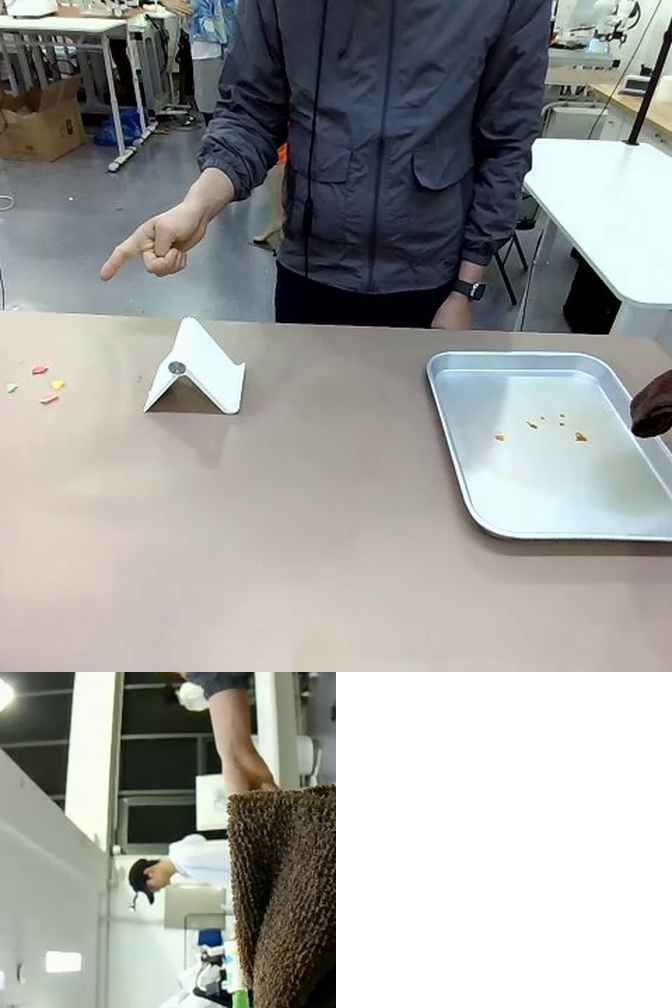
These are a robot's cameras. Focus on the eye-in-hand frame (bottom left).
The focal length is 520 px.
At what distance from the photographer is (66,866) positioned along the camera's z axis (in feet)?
14.797

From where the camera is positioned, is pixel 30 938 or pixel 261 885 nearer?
pixel 261 885

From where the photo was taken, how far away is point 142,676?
599.5 centimetres

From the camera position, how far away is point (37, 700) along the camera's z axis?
5.611 m

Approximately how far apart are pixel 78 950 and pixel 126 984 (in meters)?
0.789

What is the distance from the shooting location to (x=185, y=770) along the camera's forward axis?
18.980ft

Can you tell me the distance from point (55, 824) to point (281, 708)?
271.7 centimetres

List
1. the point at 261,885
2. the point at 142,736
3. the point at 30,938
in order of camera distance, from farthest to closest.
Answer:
the point at 142,736 → the point at 30,938 → the point at 261,885

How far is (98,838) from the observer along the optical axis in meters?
5.325

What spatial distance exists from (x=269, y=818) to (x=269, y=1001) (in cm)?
4.2

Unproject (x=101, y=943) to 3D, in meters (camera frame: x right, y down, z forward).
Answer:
(-0.697, 1.074, 5.286)

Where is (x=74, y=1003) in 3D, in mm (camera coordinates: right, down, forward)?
(-859, 1482, 4512)

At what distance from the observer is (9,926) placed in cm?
338.9

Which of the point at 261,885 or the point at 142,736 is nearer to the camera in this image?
the point at 261,885

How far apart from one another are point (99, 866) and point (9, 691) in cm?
210.3

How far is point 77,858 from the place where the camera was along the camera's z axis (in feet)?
15.728

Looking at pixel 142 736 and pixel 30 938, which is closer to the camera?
pixel 30 938

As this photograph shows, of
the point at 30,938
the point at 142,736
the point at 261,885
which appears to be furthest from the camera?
the point at 142,736

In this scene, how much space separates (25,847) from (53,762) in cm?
200.5

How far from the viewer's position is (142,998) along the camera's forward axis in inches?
202.89

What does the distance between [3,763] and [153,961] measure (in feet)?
8.927

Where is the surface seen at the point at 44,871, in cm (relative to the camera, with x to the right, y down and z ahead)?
(-98.6, 24.3, 405.3)

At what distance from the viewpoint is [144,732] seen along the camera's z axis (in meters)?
5.879
